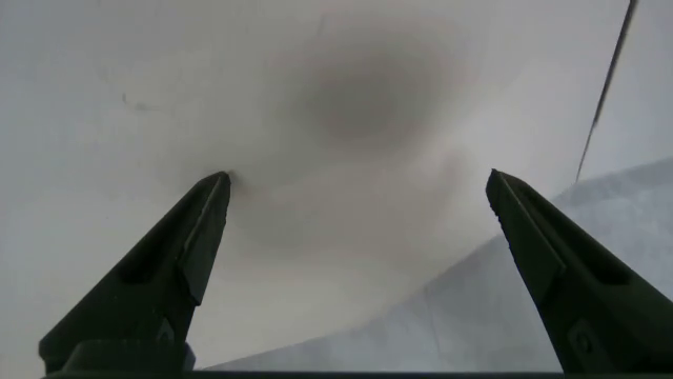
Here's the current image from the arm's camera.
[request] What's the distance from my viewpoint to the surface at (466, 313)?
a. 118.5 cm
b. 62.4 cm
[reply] b
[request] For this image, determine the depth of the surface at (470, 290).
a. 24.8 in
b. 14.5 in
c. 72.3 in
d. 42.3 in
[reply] a
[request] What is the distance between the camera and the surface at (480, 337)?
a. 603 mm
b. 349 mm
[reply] a
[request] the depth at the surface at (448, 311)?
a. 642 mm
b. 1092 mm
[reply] a
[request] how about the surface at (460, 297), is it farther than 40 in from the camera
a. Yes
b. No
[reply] b
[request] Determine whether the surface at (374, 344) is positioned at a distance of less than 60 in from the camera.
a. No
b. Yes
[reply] b
